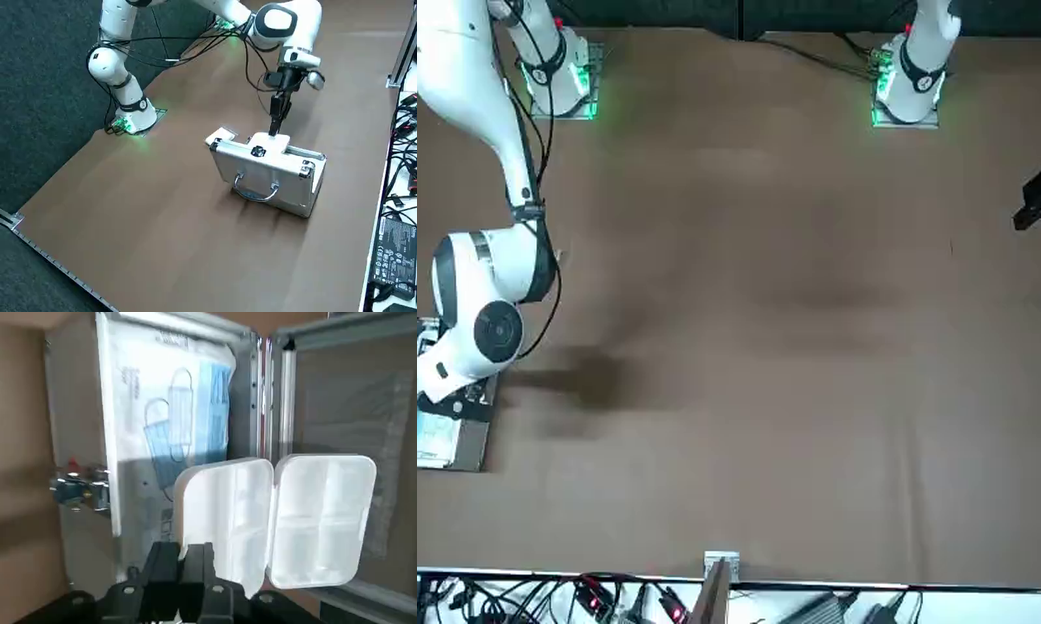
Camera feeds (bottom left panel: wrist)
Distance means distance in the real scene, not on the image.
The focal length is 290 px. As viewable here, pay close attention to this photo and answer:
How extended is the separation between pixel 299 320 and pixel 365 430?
374mm

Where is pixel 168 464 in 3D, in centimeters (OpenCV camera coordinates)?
(-3.4, -0.3, 23.9)

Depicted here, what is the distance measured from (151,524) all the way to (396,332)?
0.818 feet

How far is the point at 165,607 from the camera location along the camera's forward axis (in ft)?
0.373

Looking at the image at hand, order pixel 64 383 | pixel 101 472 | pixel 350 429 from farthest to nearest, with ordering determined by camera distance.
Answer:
pixel 350 429
pixel 64 383
pixel 101 472

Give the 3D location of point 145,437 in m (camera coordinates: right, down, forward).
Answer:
(-0.049, -0.024, 0.219)

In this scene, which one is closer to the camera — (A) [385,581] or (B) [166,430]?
(B) [166,430]

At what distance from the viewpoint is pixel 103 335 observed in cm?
16.2

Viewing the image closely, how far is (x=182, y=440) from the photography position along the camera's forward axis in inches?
9.59

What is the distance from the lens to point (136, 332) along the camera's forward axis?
0.197m

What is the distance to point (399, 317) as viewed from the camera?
0.711 feet

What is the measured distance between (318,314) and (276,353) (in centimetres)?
39.5

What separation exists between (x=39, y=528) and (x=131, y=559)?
0.321 feet

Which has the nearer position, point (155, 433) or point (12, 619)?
point (155, 433)

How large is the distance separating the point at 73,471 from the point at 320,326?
23.3 cm

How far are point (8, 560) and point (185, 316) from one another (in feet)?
0.814

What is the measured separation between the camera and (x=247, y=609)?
0.097 meters

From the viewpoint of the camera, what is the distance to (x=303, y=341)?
274 mm

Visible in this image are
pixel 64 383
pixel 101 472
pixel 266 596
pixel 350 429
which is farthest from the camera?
pixel 350 429

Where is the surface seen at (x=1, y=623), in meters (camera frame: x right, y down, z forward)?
(-0.180, 0.135, 0.239)

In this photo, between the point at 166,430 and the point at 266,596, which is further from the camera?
the point at 166,430

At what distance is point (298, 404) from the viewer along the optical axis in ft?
0.953

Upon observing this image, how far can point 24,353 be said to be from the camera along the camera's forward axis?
22.9cm
